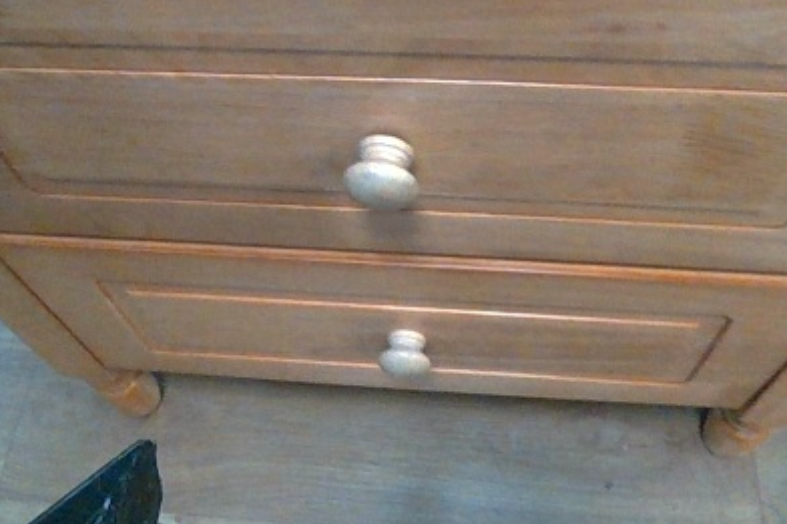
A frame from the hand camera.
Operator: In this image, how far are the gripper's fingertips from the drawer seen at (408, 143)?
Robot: 17.8 cm in a straight line.
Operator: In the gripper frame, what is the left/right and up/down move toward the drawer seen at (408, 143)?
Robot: Move 0.9 cm left and 2.3 cm down.
